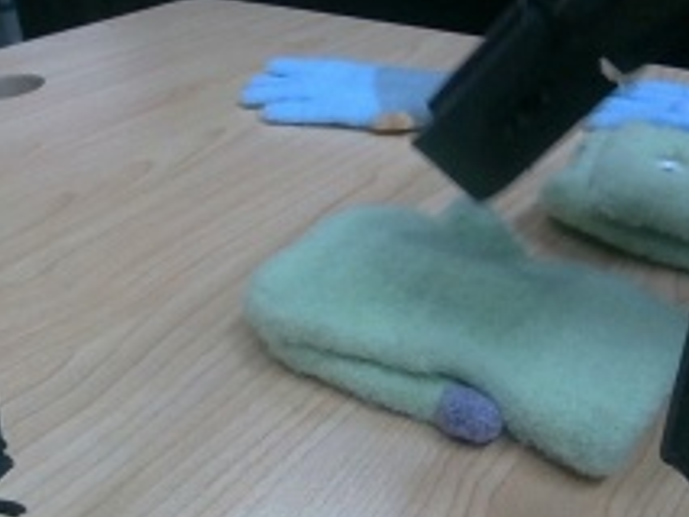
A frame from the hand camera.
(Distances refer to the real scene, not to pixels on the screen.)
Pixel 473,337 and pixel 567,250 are 9.0 centimeters apart.
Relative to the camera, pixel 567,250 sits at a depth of 25.8 centimeters.
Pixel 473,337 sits 18.4 centimeters from the camera.
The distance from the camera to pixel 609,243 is 25.9 centimeters.
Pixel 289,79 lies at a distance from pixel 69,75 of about 15.2 centimeters.
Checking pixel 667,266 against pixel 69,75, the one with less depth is pixel 667,266.
